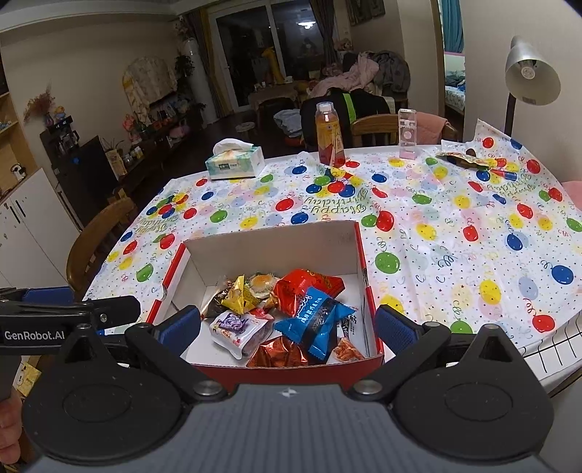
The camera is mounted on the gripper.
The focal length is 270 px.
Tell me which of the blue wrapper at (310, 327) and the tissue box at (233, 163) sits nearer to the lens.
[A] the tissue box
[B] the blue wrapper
B

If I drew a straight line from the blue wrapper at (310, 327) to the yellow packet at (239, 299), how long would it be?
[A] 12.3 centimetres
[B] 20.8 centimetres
A

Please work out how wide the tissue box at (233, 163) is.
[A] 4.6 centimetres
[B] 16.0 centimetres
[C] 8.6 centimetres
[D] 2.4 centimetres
C

